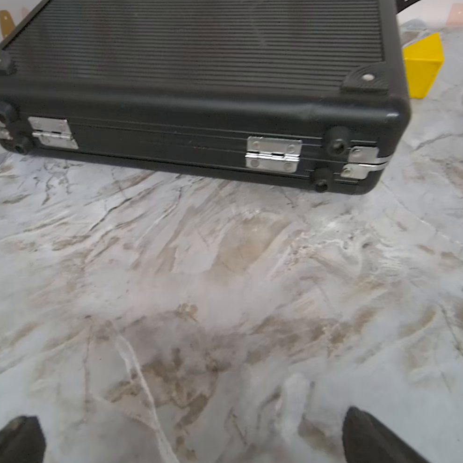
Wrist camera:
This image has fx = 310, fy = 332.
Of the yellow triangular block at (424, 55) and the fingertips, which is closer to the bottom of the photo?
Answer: The fingertips.
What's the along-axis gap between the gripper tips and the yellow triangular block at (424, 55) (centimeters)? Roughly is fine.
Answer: Approx. 22 centimeters.
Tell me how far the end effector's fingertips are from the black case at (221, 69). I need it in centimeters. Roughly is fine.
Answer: Approx. 19 centimeters.
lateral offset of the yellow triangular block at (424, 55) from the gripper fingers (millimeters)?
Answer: 177 millimeters right.
